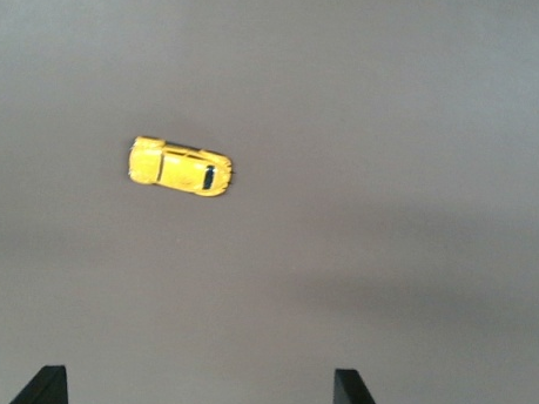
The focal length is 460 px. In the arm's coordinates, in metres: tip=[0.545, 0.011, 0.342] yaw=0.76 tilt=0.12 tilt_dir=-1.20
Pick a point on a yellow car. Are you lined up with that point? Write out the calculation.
Yellow car: pixel (177, 167)
Spot straight below the gripper: (235, 195)
Offset right in the image ≈ -0.057 m
Offset up in the image ≈ 0.036 m
Image right, in the arm's axes = (cos(yaw), sin(yaw)) = (cos(0.76), sin(0.76)) = (0.725, 0.689)
Image up, in the arm's axes = (-sin(yaw), cos(yaw)) = (-0.689, 0.725)
Move = offset right · image right + offset up · image up = -0.057 · (0.725, 0.689) + 0.036 · (-0.689, 0.725) = (-0.066, -0.013) m
Target = tip + move = (0.545, 0.011) + (-0.066, -0.013) = (0.479, -0.002) m
Length of the move = √((-0.066)² + (-0.013)²) = 0.067 m
Lined up (within 0.02 m)? 0.067 ≥ 0.02, so no
